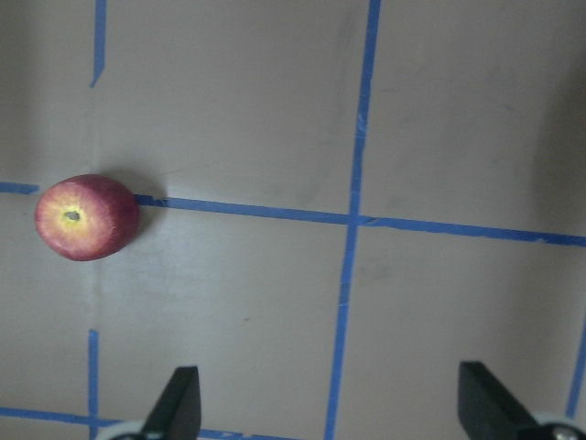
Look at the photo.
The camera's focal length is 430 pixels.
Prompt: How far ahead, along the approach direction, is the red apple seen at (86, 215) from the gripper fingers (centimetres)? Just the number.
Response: 19

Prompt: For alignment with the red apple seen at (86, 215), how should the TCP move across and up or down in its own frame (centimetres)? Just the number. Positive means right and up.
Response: (-18, 4)

